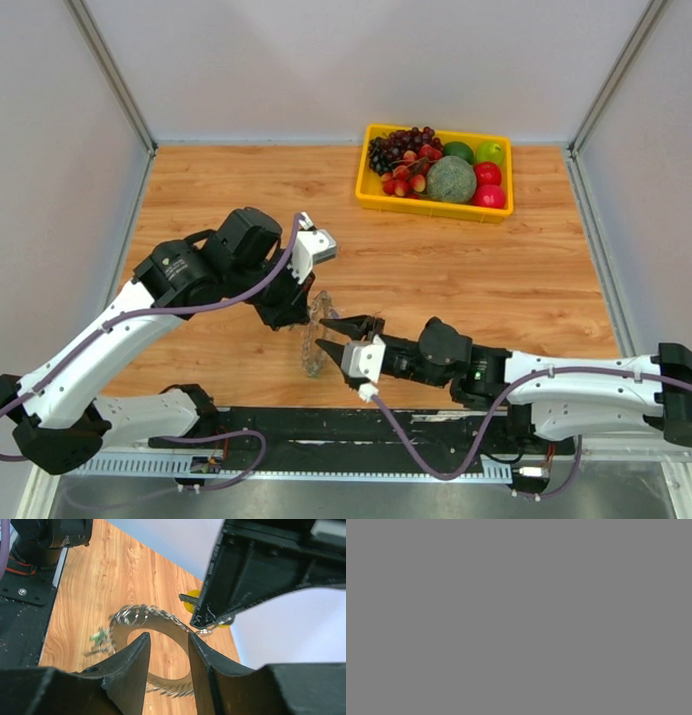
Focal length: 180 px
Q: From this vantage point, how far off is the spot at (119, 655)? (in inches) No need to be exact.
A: approx. 4 inches
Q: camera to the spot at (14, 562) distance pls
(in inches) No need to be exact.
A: approx. 12 inches
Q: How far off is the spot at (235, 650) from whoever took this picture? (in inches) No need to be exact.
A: approx. 30 inches
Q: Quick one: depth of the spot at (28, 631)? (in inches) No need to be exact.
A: approx. 11 inches
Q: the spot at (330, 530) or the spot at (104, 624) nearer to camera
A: the spot at (330, 530)
